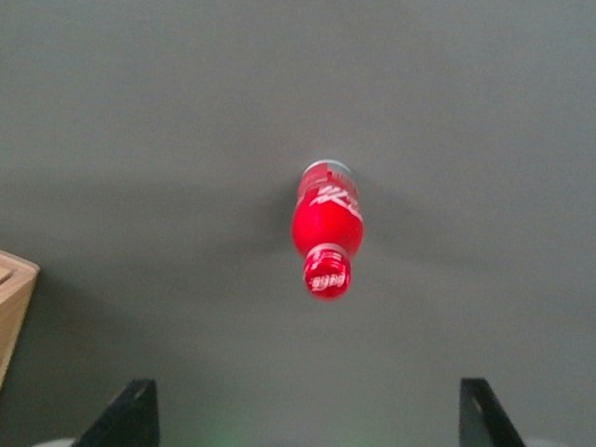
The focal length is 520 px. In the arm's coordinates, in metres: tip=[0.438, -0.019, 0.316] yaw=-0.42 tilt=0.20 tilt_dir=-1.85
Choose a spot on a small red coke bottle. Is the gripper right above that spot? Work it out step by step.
Small red coke bottle: pixel (327, 230)
Spot straight below the gripper: (315, 156)
Gap right in the picture ≈ 0.009 m
Gap up in the picture ≈ -0.015 m
Picture right, in the arm's axes = (cos(yaw), sin(yaw)) = (cos(-0.42), sin(-0.42)) = (0.913, -0.408)
Picture up, in the arm's axes = (-sin(yaw), cos(yaw)) = (0.408, 0.913)
Move = gap right · picture right + gap up · picture up = 0.009 · (0.913, -0.408) + (-0.015) · (0.408, 0.913) = (0.002, -0.017) m
Goal = tip + move = (0.438, -0.019) + (0.002, -0.017) = (0.440, -0.036) m
Distance to move = √(0.002² + (-0.017)²) = 0.017 m
Lined up (within 0.02 m)? 0.017 < 0.02, so yes
